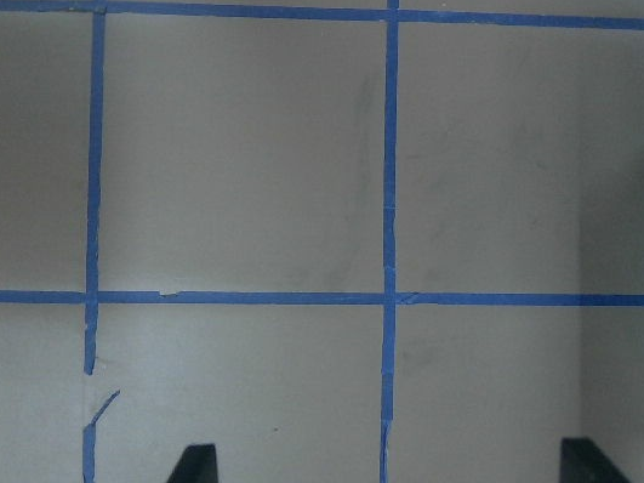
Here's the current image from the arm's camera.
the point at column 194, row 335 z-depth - 0.47 m.
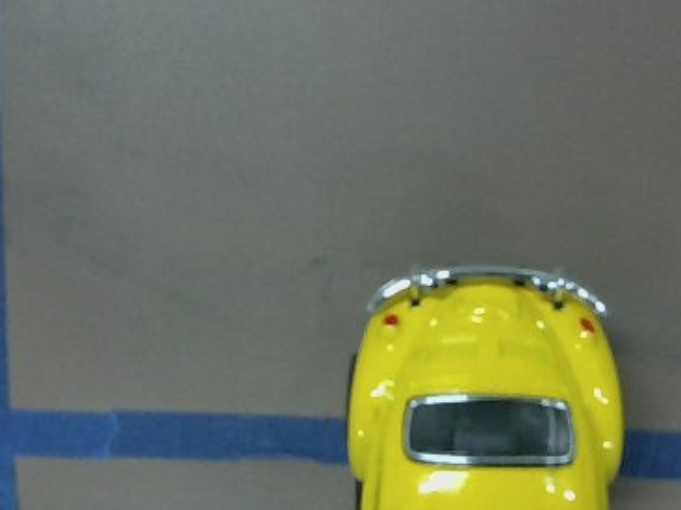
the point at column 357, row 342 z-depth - 0.17 m.
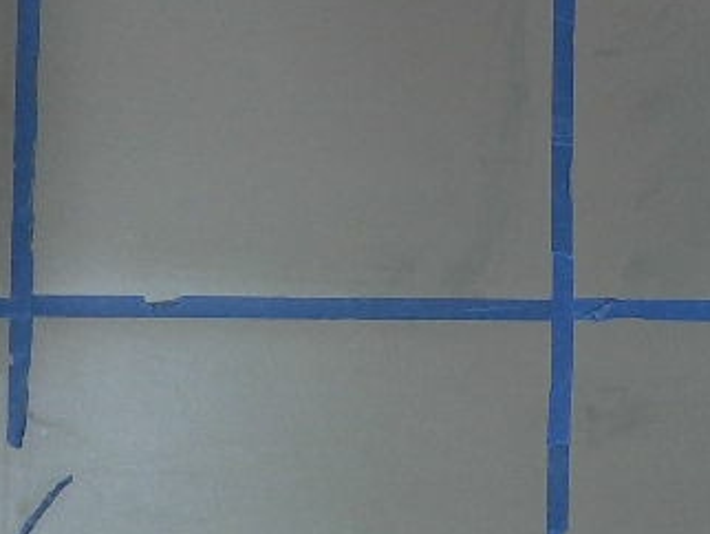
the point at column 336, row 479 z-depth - 0.48 m.
